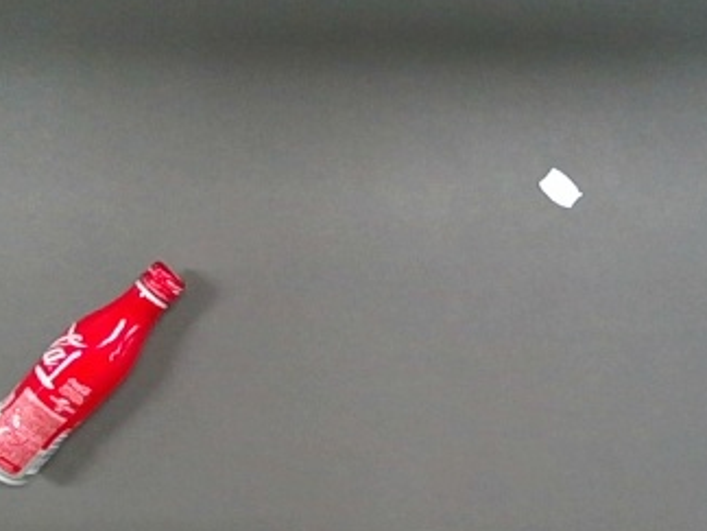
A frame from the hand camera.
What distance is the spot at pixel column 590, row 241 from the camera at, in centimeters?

58.6 cm

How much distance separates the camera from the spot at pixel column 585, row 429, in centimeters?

58.6 cm

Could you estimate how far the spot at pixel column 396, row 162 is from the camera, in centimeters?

58.7 cm

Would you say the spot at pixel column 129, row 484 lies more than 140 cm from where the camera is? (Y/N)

N

